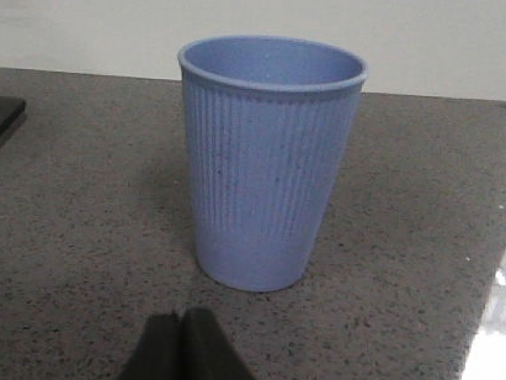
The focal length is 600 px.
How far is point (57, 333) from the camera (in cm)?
25.9
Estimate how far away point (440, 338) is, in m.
0.270
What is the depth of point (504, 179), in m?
0.422
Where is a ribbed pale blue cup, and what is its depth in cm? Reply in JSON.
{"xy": [271, 100], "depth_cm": 22.9}
